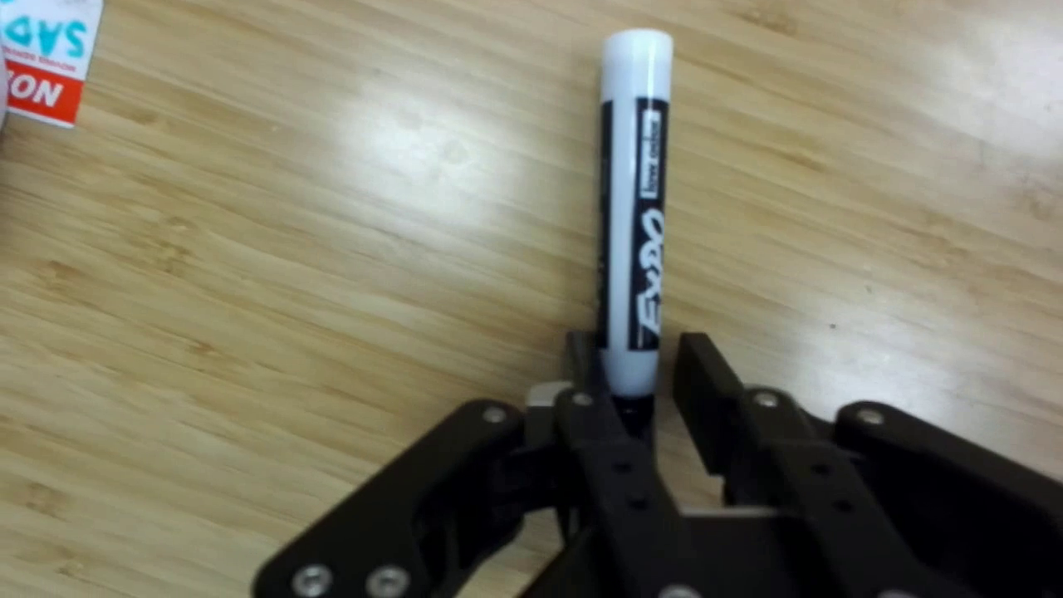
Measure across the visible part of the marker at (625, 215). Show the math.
Real size ≈ 1.5 cm
Edges: (601, 214), (663, 217)
Apparent size = sqrt((663 - 601)^2 + (217 - 214)^2) = 62 px
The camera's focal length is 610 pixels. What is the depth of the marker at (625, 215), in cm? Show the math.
Depth = focal length * real size / apparent size = 610 * 1.5 / 62 = 14.8 cm
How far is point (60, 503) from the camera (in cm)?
17.3
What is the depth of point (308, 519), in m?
0.17
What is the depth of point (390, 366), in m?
0.17
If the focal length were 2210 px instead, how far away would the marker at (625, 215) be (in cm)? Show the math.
Depth = focal length * real size / apparent size = 2210 * 1.5 / 62 = 53.5 cm
